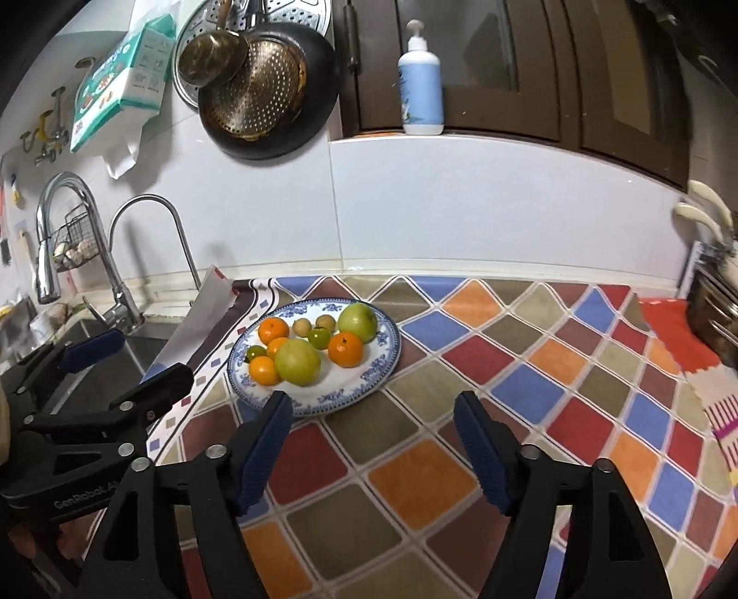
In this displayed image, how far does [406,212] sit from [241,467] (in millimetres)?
386

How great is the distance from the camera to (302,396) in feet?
0.93

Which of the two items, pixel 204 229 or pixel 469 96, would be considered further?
pixel 204 229

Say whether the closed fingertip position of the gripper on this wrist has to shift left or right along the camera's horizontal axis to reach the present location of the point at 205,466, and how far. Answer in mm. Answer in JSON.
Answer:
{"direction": "left", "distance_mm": 49}

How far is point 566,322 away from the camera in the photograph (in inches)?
14.21

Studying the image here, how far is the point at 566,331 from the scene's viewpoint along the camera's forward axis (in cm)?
34.7

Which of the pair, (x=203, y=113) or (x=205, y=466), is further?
(x=203, y=113)

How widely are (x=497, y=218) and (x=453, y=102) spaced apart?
0.20 metres

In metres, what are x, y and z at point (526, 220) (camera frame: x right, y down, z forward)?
(0.230, -0.145, 0.364)

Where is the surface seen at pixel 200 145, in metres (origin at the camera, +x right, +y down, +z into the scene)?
(-0.289, -0.288, 0.347)

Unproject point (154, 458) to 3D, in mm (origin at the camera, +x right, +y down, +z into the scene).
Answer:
(-238, 154, 211)

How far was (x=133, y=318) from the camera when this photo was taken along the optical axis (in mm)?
470

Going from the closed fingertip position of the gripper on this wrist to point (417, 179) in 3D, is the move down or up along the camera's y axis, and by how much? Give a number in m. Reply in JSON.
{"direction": "up", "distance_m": 0.228}

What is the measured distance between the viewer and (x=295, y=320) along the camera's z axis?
40.8 cm

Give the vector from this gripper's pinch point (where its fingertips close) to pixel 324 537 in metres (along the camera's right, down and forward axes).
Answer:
(-0.039, 0.131, 0.036)

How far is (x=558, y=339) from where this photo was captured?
1.090 ft

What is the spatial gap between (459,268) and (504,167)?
0.17 metres

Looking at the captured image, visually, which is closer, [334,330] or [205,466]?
[205,466]

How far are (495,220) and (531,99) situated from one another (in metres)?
0.23

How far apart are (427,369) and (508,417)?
10.6 centimetres

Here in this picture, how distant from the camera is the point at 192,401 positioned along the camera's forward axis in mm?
285

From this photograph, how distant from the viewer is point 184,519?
0.535 feet

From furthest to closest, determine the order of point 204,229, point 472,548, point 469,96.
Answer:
1. point 204,229
2. point 469,96
3. point 472,548

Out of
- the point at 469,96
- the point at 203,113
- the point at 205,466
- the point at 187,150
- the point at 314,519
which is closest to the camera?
the point at 205,466

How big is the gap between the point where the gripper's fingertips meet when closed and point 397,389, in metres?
0.17

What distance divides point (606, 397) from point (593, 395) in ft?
0.07

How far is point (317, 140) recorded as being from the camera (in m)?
0.34
